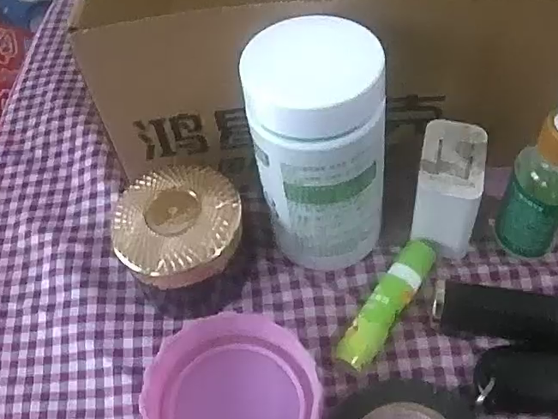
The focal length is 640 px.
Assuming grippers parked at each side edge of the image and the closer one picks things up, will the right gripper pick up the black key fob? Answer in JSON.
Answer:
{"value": "yes"}
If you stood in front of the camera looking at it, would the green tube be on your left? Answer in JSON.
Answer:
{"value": "yes"}
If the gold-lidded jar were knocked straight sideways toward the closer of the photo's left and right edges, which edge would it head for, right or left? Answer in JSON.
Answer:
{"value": "left"}
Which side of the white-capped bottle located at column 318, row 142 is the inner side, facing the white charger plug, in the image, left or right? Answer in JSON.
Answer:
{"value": "right"}
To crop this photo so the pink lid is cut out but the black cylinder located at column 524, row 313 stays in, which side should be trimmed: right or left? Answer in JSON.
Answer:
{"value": "left"}
